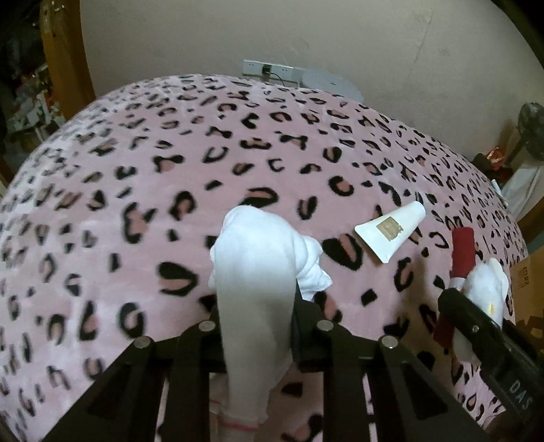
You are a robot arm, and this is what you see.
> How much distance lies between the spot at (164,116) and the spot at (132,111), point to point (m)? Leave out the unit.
0.084
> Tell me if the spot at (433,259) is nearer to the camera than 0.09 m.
no
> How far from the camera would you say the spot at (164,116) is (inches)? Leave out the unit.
11.5
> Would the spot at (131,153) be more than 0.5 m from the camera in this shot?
no
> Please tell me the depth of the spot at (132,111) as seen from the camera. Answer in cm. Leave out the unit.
29.8
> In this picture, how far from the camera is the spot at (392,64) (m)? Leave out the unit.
0.720
